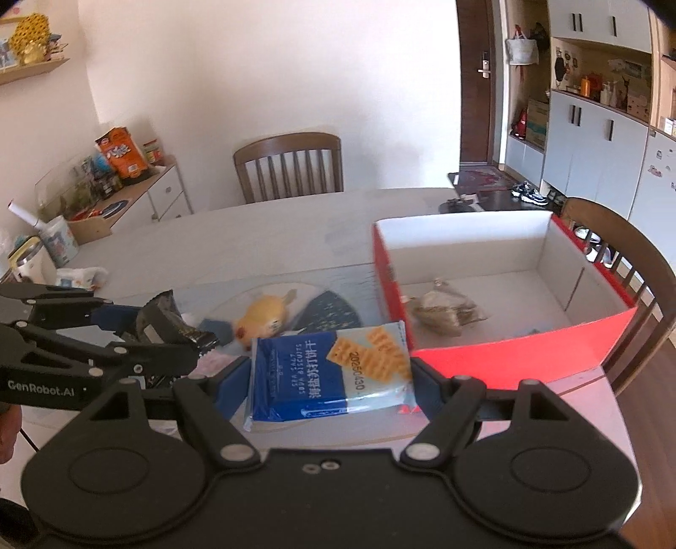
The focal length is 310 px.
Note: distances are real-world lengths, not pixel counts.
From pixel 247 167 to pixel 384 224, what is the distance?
41.28 inches

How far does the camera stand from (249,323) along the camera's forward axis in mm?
364

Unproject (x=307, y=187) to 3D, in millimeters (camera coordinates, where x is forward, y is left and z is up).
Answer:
(1317, 105, 439)

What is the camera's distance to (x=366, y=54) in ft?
3.23

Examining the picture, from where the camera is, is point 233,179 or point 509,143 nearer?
point 233,179

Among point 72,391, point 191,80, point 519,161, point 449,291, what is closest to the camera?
point 72,391

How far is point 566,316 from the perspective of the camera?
35.5 cm

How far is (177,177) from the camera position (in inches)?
47.69

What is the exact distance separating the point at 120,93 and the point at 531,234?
1.54m

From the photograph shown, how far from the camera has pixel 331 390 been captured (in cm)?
12.2

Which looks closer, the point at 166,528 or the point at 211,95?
the point at 166,528

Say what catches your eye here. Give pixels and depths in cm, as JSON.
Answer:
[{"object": "yellow toy", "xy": [262, 319], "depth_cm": 36.7}, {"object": "open red box", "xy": [507, 359], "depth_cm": 24.1}, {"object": "blue biscuit packet", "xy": [330, 372], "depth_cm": 12.8}]

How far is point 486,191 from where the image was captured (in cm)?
234.1

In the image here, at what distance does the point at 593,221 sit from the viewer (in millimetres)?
563

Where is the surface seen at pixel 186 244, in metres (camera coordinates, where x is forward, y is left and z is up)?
(0.620, 0.311, 0.095)

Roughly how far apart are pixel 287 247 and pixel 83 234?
70.1 centimetres

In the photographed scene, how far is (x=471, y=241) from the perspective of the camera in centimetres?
40.4

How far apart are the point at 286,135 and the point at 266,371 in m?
1.22
